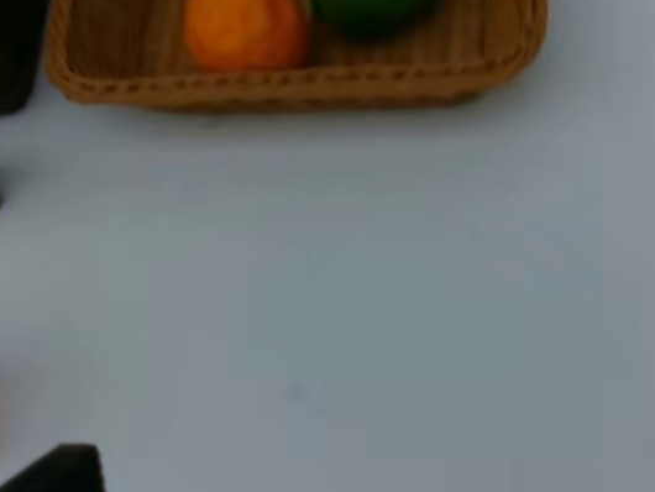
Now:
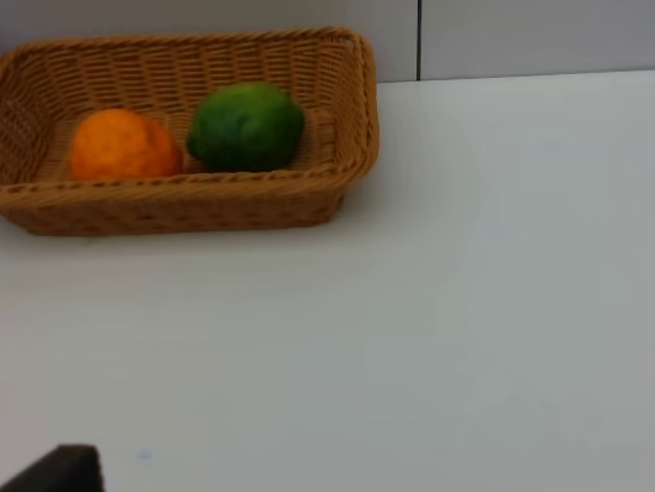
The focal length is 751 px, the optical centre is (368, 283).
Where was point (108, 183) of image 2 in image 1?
[231, 79]
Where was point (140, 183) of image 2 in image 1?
[267, 80]
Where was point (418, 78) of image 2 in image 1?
out of view
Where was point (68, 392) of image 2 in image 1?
[211, 310]
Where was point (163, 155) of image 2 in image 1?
[288, 33]
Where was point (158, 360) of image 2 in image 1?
[297, 276]
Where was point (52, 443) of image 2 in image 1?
[203, 366]
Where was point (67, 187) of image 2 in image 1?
[188, 84]
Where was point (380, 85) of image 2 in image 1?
out of view
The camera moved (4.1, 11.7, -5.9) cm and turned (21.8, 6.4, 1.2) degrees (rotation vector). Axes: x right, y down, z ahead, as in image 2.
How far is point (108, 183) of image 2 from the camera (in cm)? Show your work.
In image 1: (231, 79)
Lens distortion: small
With the camera's turn undone = (231, 79) rotated by (-21.8, -6.4, -1.2) degrees = (145, 373)
Shift in y = 373 − 183 = 190 px
Pixels from centre = 373 − 283 = 90 px
Depth = (focal length × move down − pixels from centre × move ahead) / shift = (751 × 11.7 − 90 × (-5.9)) / 190 = (8786.7 − (-531)) / 190 = 9317.7 / 190 = 49.0 cm
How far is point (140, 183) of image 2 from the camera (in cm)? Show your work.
In image 1: (267, 80)
Lens distortion: small
With the camera's turn undone = (267, 80) rotated by (-21.8, -6.4, -1.2) degrees = (182, 373)
Shift in y = 373 − 183 = 190 px
Pixels from centre = 373 − 283 = 90 px
Depth = (focal length × move down − pixels from centre × move ahead) / shift = (751 × 11.7 − 90 × (-5.9)) / 190 = (8786.7 − (-531)) / 190 = 9317.7 / 190 = 49.0 cm
